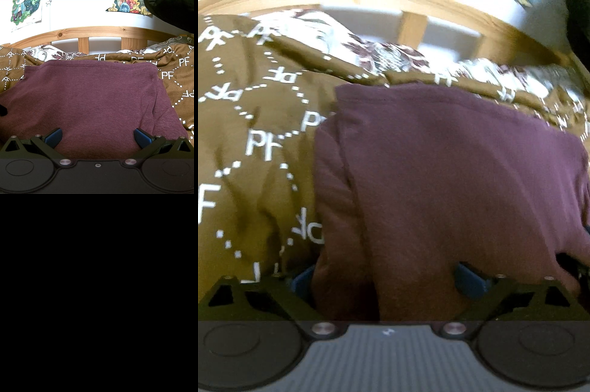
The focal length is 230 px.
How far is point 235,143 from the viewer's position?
13.6 centimetres

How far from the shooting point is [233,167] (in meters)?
0.129

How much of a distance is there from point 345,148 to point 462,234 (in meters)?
0.113

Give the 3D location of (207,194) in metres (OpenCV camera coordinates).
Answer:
(-0.124, -0.003, 0.111)

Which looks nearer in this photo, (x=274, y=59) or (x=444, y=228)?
(x=444, y=228)

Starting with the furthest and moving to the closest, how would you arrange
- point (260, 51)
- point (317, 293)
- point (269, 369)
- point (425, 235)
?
1. point (260, 51)
2. point (425, 235)
3. point (317, 293)
4. point (269, 369)

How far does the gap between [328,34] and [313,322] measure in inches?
14.27

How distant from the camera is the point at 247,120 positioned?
14.9 cm

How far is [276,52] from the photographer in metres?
0.199

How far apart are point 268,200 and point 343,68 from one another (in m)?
0.188

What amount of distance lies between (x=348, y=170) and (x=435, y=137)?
87 mm

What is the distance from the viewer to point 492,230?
0.170 m

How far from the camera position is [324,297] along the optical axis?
4.80 inches

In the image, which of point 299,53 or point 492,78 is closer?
point 299,53

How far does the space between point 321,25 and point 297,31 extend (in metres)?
0.053

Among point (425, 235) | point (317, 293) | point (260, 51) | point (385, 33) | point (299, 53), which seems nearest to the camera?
point (317, 293)

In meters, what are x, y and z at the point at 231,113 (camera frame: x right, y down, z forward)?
(-0.134, -0.071, 0.140)

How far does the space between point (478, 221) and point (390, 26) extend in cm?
38.6

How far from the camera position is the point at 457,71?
14.39 inches

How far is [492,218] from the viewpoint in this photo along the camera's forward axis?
0.175 meters

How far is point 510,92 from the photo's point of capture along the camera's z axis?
293 mm

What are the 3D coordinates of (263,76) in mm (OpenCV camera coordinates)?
(-138, -131, 185)

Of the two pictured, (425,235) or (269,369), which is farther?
(425,235)
